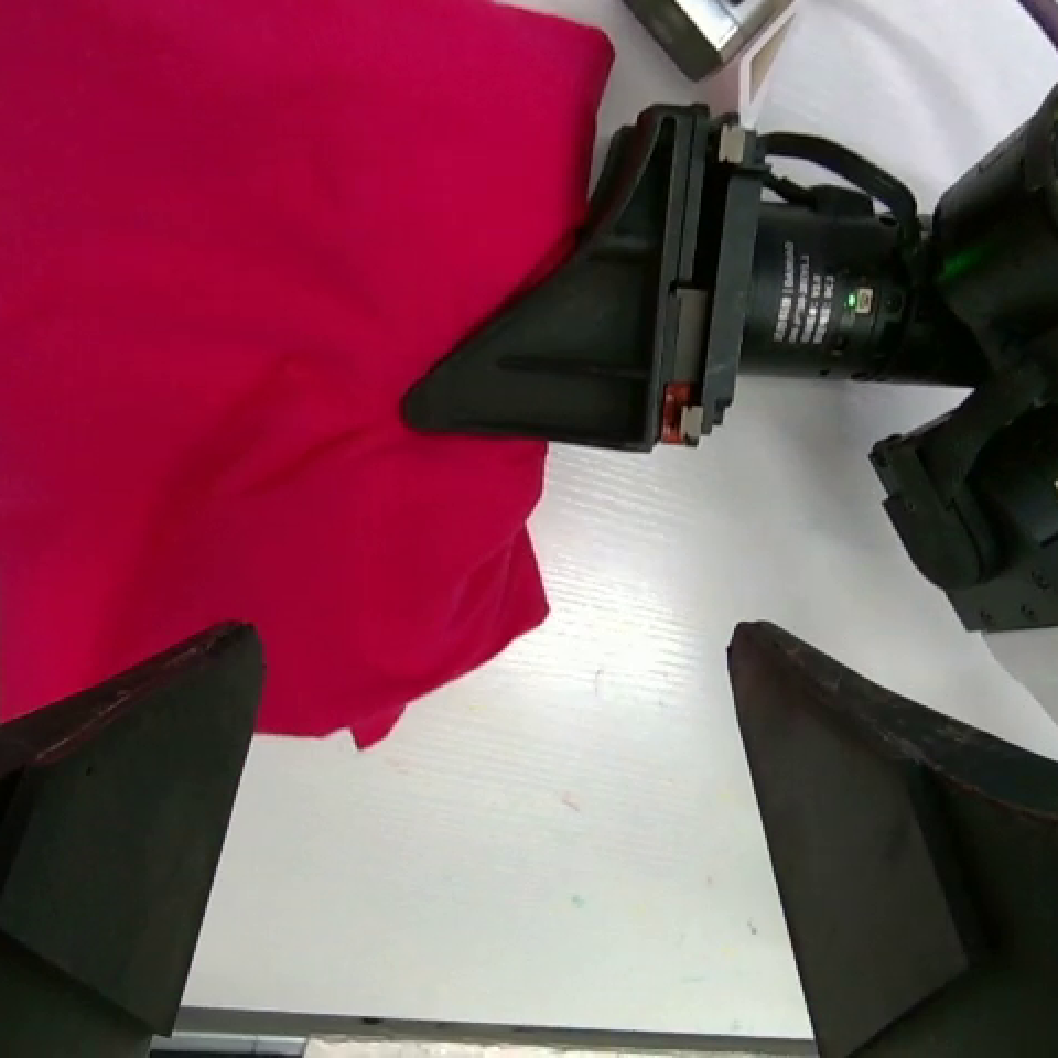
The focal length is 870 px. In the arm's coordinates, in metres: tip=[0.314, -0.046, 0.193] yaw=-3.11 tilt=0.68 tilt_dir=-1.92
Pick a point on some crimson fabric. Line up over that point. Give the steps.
Crimson fabric: pixel (221, 219)
Spot straight below the gripper: (380, 474)
Error right in the image: about -0.043 m
Error up in the image: about 0.082 m
Image right, in the arm's axes = (cos(yaw), sin(yaw)) = (cos(-3.11), sin(-3.11)) = (-1.000, -0.032)
Image up, in the arm's axes = (-sin(yaw), cos(yaw)) = (0.032, -1.000)
Move = error right * image right + error up * image up = -0.043 * (-1.000, -0.032) + 0.082 * (0.032, -1.000) = (0.046, -0.081) m
Goal = tip + move = (0.314, -0.046) + (0.046, -0.081) = (0.360, -0.127) m
Distance to move = sqrt(0.046^2 + (-0.081)^2) = 0.093 m
Already lined up (within 0.02 m)? 0.093 >= 0.02, so no
